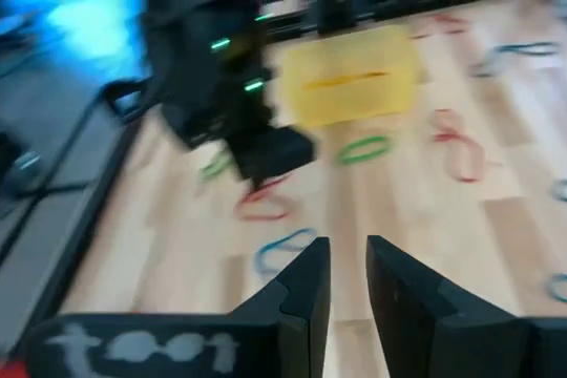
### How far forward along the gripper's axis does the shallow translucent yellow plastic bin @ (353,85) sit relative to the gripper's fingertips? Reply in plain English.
The approach depth from the fingertips to the shallow translucent yellow plastic bin @ (353,85) is about 0.371 m.

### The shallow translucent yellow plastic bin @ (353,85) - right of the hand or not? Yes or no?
yes

